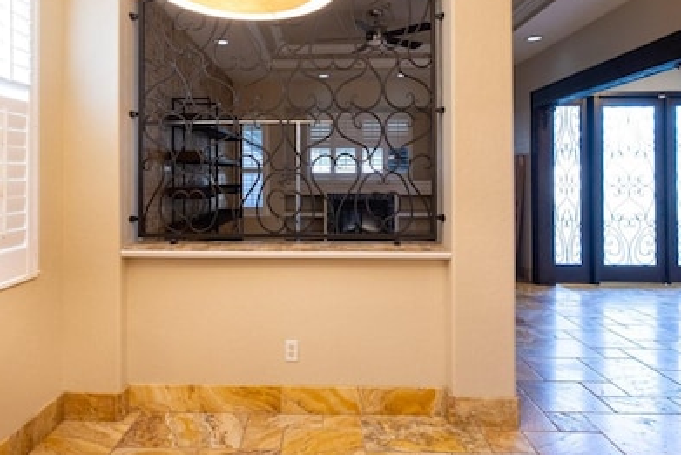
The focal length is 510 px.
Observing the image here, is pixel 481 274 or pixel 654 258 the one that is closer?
pixel 481 274

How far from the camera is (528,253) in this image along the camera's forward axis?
22.7 ft

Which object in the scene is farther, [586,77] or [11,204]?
[586,77]

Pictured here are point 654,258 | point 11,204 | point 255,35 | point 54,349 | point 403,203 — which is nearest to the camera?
point 11,204

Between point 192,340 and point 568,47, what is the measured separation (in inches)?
190

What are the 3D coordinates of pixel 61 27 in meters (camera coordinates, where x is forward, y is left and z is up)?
(2.59, 1.52, 1.09)

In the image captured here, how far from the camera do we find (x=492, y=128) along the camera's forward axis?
2.76 meters

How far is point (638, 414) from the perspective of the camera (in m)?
3.13

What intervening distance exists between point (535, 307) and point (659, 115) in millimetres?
3181

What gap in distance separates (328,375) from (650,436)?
1674mm

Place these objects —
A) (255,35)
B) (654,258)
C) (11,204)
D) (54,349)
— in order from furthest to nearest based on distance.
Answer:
(654,258), (255,35), (54,349), (11,204)

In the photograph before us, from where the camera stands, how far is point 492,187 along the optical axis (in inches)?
110

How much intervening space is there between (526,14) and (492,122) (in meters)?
2.78

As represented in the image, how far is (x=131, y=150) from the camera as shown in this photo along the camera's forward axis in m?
2.86

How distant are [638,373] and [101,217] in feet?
11.9

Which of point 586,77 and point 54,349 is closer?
point 54,349

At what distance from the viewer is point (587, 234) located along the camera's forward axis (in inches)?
265

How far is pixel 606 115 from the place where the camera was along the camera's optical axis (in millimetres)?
6613

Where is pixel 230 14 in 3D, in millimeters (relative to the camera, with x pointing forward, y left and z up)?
(1572, 357, 687)

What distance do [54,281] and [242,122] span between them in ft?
4.36

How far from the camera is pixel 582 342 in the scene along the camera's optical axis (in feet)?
14.5

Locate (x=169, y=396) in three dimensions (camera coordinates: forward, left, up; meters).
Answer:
(2.93, 0.97, -0.94)

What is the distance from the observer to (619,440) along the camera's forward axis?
2.81 meters
